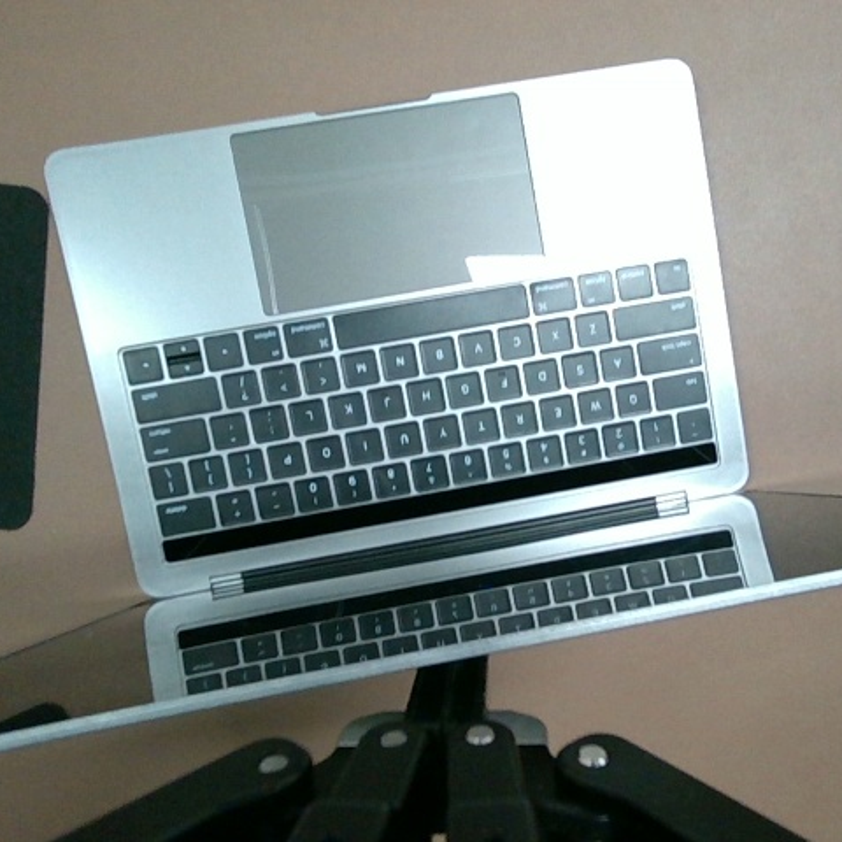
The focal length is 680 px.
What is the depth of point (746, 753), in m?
0.35
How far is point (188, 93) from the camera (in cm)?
31.4
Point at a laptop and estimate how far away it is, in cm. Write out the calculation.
Location: (409, 346)
Edge pixels: (105, 430), (727, 333)
Apparent size = √((727 - 105)² + (430 - 333)²) = 630 px
Actual size ≈ 30.2 cm
Depth = focal length · actual size / apparent size = 680 · 30.2 / 630 = 32.6 cm
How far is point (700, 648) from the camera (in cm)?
34.9
